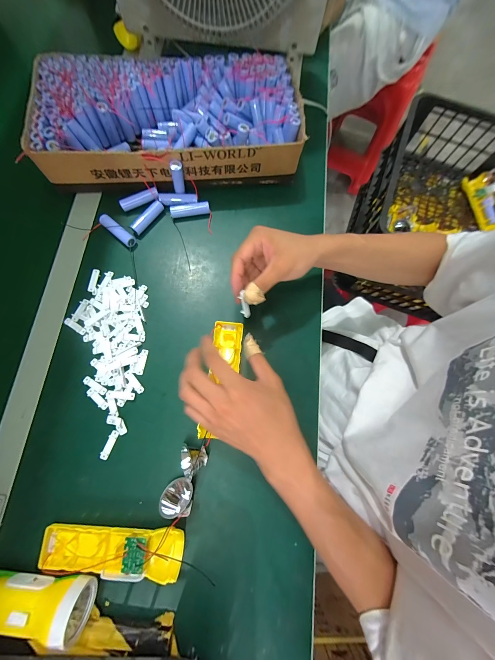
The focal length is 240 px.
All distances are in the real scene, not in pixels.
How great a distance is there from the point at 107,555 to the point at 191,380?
236 mm

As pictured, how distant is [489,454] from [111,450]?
0.417 meters

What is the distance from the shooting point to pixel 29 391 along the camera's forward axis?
0.352 m

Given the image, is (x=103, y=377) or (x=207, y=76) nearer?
(x=103, y=377)

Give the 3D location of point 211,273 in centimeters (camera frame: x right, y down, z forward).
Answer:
(-5.9, -9.3, 40.6)

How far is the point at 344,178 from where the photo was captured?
1.338 metres

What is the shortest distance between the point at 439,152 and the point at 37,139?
91.5 centimetres

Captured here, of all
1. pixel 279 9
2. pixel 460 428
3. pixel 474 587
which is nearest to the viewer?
pixel 474 587

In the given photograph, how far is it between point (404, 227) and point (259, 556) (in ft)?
2.226

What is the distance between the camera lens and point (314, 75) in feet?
1.741

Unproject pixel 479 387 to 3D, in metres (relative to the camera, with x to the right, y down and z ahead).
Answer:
(0.233, 0.058, 0.246)

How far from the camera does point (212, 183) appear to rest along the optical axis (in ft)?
1.405

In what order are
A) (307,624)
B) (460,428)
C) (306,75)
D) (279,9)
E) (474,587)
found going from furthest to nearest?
(306,75) > (279,9) > (307,624) > (460,428) > (474,587)

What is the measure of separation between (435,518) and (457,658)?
0.266 feet

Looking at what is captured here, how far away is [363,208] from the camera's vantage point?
25.64 inches

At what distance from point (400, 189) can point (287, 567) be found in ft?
2.792

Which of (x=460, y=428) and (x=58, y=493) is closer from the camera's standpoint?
(x=460, y=428)

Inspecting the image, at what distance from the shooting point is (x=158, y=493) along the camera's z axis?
1.058 ft

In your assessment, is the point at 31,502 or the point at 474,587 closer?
the point at 474,587

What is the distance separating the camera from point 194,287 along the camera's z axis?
40.0 centimetres

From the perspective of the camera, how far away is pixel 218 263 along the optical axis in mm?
409

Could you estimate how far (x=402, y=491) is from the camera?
0.248 meters

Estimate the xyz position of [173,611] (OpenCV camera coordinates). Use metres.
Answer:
(-0.088, 0.336, 0.293)
